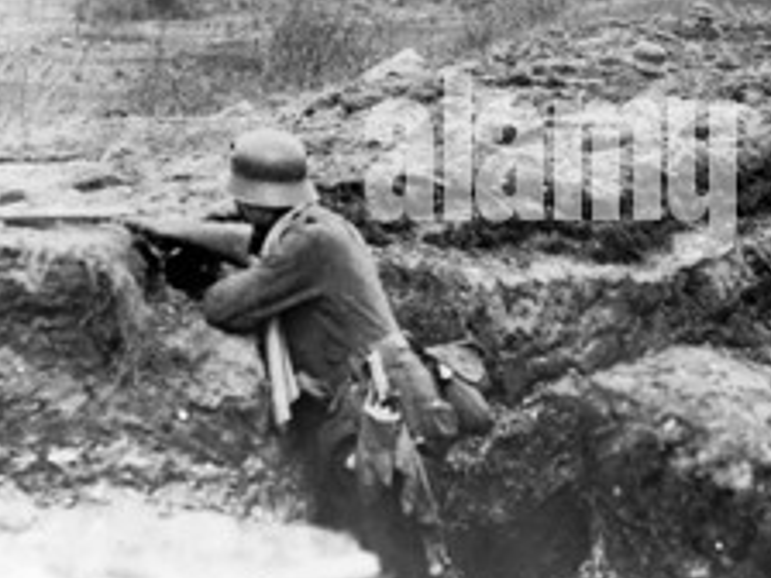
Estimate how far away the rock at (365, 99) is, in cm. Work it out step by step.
Endpoints: (339, 104), (384, 92)
True size ≈ 26.9 cm
Size in the image = √((384 − 339)² + (104 − 92)²) = 47 px
Focal length ≈ 1340 px
Depth = focal length × true size ÷ size in the image = 1340 × 26.9 ÷ 47 = 766.9 cm
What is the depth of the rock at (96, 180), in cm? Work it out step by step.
Endpoints: (72, 187), (123, 177)
True size ≈ 22.9 cm
Size in the image = √((123 − 72)² + (187 − 177)²) = 52 px
Depth = focal length × true size ÷ size in the image = 1340 × 22.9 ÷ 52 = 590.1 cm
